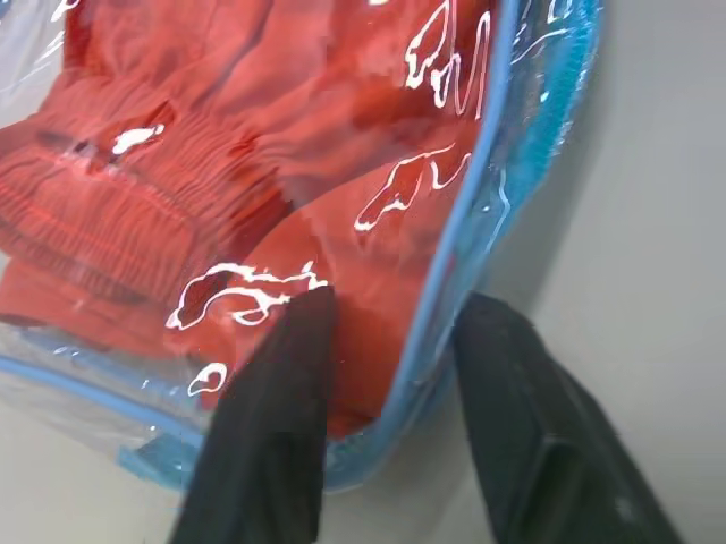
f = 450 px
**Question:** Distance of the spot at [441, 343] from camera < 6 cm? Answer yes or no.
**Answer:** No

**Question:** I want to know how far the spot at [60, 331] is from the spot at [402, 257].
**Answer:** 12.0 cm

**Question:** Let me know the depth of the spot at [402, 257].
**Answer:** 9.4 cm

